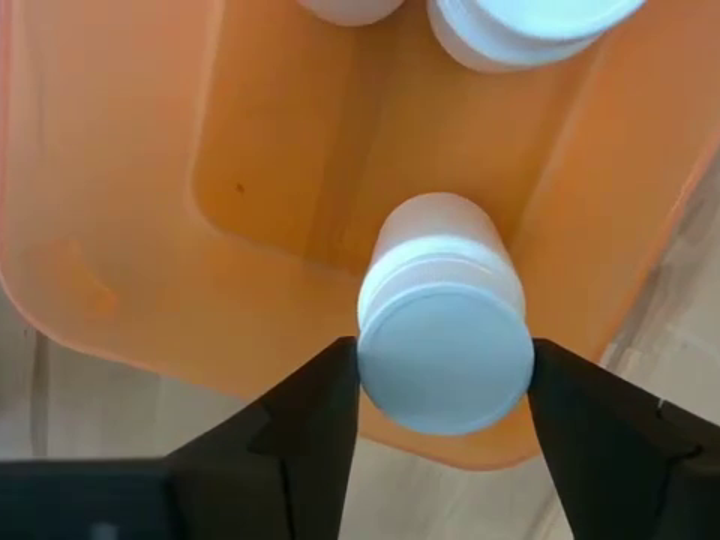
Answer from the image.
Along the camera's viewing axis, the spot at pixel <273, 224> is 16.9cm out.
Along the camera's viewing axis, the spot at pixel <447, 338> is 9.5cm out.
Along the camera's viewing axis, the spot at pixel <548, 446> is 9.0cm out.
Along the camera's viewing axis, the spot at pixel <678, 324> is 16.4cm out.
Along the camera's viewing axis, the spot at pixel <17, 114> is 10.3cm out.
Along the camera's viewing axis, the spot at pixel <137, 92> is 13.6cm out.
